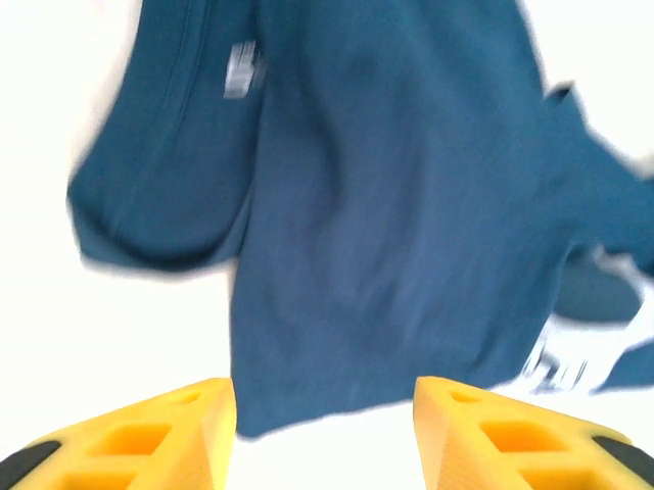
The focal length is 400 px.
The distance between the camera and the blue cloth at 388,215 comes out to 196 millimetres.
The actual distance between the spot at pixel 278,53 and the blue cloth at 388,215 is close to 91 millimetres.
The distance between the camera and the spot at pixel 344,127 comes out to 182 millimetres.
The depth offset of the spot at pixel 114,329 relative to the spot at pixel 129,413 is 114 millimetres.
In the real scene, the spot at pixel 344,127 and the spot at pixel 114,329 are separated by 142 millimetres, point to point.
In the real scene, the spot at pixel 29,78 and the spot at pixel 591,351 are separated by 320 millimetres, point to point.
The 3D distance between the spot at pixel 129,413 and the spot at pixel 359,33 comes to 170 millimetres.
